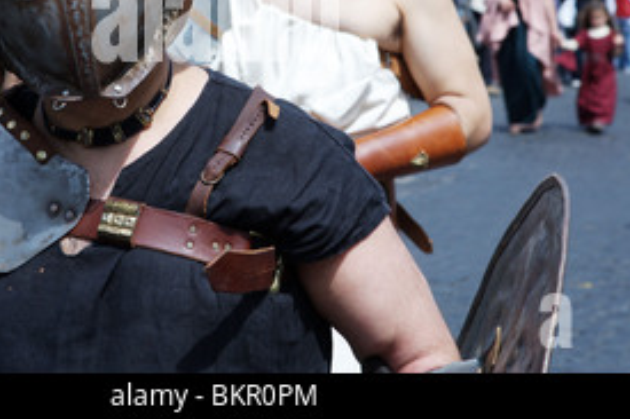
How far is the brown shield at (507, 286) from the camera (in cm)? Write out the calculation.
Edges: (550, 174), (503, 372)
Physical size ~ 26.9 cm
Apparent size = sqrt((550 - 503)**2 + (372 - 174)**2) = 204 px
Focal length ~ 1450 px
Distance from the camera = focal length * physical size / apparent size = 1450 * 26.9 / 204 = 191.2 cm
